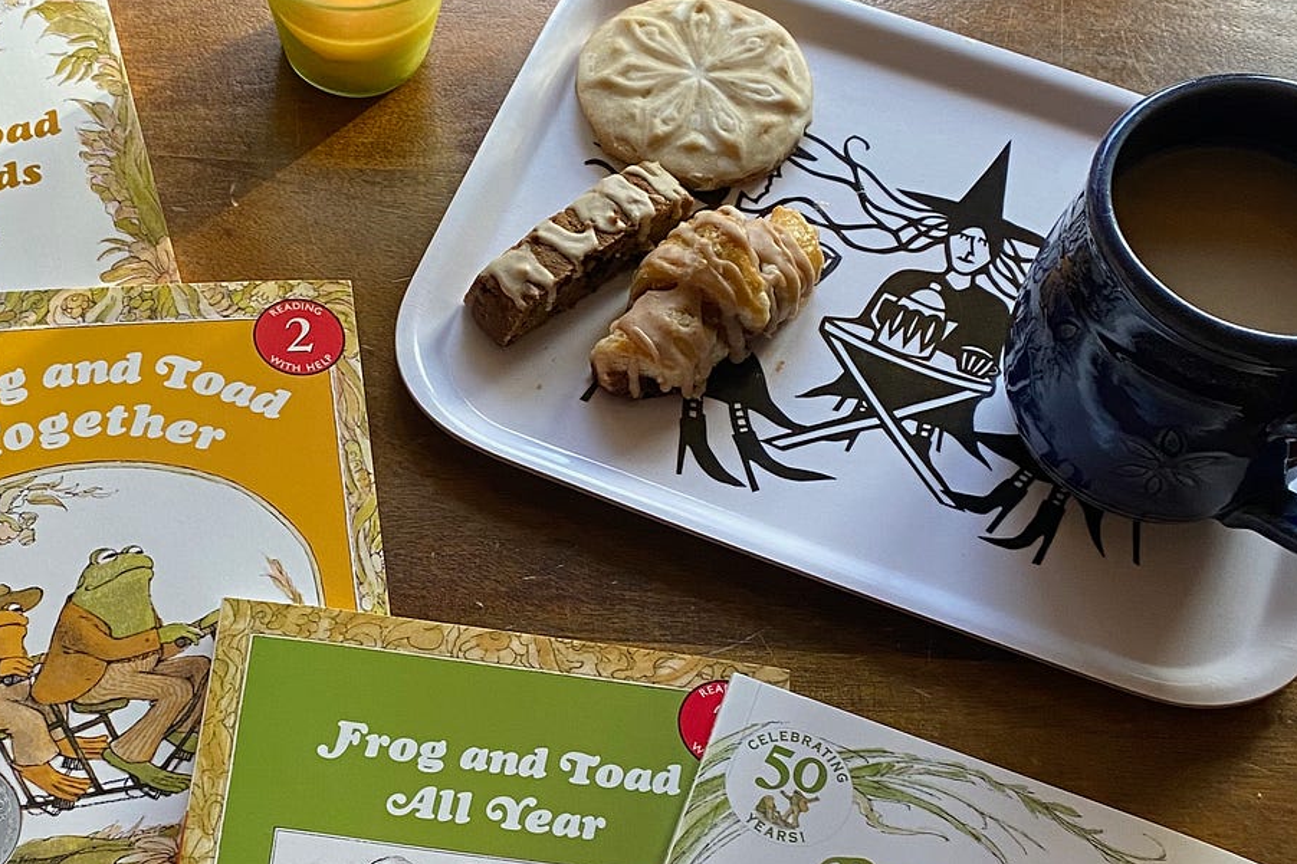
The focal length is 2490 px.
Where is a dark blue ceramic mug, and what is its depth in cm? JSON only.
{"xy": [1207, 371], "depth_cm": 58.8}
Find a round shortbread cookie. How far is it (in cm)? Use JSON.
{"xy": [695, 89], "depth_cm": 70.1}
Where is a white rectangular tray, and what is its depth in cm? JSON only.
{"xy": [860, 357], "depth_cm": 68.0}
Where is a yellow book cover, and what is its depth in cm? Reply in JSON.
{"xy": [33, 662], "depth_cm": 63.2}
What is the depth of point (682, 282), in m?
0.66
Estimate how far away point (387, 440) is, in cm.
67.1
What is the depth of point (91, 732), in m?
0.63
